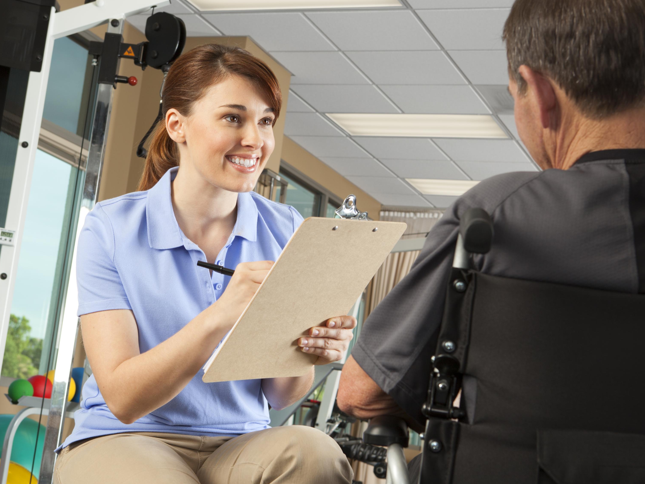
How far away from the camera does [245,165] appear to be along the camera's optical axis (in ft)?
4.50

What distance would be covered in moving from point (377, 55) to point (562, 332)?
390 centimetres

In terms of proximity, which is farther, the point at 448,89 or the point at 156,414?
the point at 448,89

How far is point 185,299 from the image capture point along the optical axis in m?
1.29

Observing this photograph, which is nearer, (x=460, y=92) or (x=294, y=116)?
(x=460, y=92)

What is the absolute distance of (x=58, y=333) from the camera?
7.93 feet

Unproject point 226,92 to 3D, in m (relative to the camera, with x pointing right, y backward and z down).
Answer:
(-0.18, -1.37, -0.28)

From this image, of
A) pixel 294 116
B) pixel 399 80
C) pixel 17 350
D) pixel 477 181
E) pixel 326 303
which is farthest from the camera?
pixel 477 181

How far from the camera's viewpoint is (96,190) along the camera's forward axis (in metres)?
2.28

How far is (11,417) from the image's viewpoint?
2.57m

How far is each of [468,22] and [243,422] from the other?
3.12 m

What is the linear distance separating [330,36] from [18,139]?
241 cm

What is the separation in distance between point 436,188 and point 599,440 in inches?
275

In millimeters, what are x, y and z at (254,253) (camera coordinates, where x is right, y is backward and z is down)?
(-135, -1422, 23)

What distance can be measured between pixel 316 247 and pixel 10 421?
1930 millimetres

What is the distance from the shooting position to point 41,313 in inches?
154

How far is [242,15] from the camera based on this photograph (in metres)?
4.14

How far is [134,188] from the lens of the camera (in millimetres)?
4524

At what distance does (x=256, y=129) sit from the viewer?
4.52ft

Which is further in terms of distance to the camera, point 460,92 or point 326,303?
point 460,92

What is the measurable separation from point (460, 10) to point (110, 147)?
2226 mm

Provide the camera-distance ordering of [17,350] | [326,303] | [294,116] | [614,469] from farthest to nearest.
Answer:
[294,116] > [17,350] > [326,303] > [614,469]

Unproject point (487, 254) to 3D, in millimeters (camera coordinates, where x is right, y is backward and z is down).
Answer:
(179, -779, 13)
